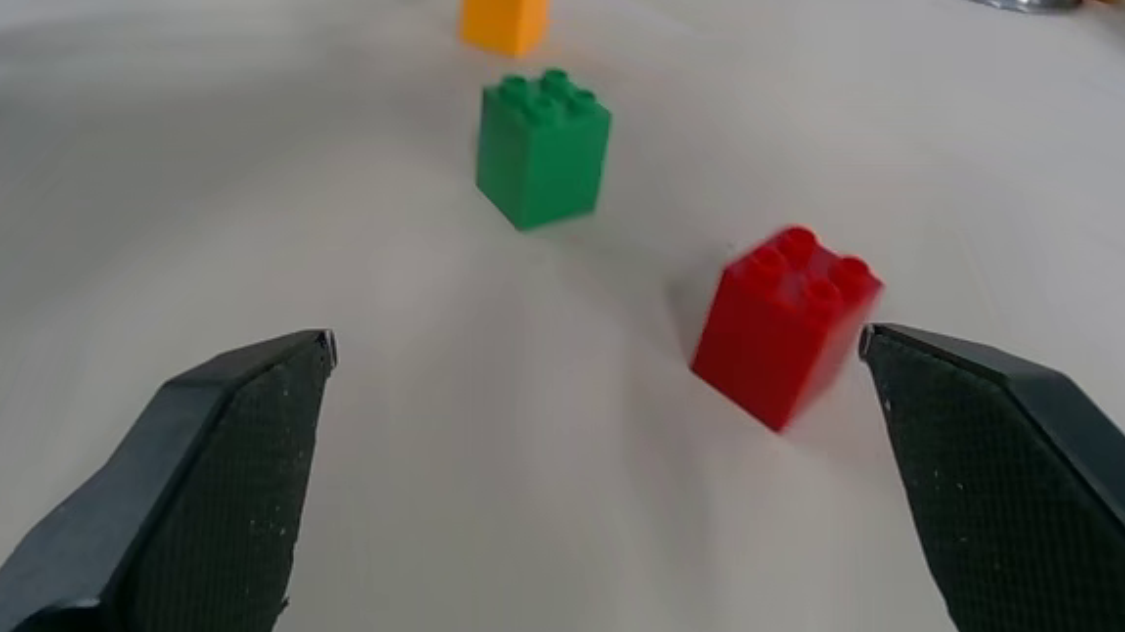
Prompt: The green studded plastic cube at (544, 126) doesn't move. Which way, right or left, does the red cube at (793, 302) need to travel in the image to reach it?
Response: left

Prompt: Is the green studded plastic cube at (544, 126) narrow enough to fit between gripper fingers that open to 6 centimetres? True or false?
Response: True.

Prompt: In the image, going from the green studded plastic cube at (544, 126) to the red cube at (793, 302), is the direction up or down?
Response: down

